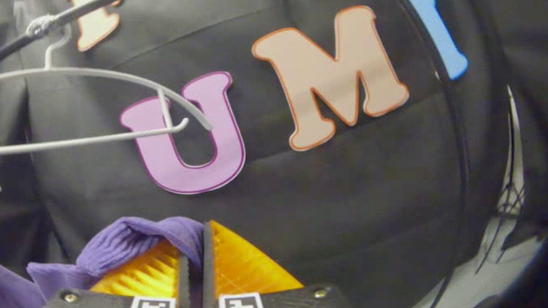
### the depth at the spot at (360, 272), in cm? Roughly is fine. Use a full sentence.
Measured from the camera, the spot at (360, 272) is 62 centimeters away.

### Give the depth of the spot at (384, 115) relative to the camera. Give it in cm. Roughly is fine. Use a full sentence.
In camera coordinates, the spot at (384, 115) has a depth of 58 centimeters.

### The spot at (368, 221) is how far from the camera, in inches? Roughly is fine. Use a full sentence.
The range from the camera to the spot at (368, 221) is 24 inches.

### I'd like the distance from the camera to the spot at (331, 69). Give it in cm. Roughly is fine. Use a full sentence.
The spot at (331, 69) is at a depth of 56 centimeters.

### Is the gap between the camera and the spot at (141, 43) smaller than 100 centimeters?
yes

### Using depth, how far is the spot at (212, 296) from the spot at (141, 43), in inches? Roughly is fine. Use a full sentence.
The direct distance between the spot at (212, 296) and the spot at (141, 43) works out to 27 inches.

